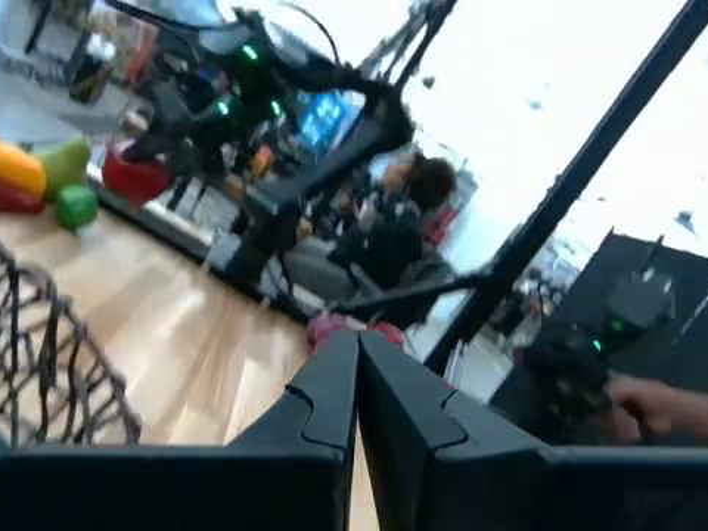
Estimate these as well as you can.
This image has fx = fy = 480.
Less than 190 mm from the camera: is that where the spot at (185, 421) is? No.
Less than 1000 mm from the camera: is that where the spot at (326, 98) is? Yes.
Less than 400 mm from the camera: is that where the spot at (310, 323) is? No.
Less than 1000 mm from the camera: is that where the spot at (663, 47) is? Yes.
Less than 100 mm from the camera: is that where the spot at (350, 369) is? Yes.
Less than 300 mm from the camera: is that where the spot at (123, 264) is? No.
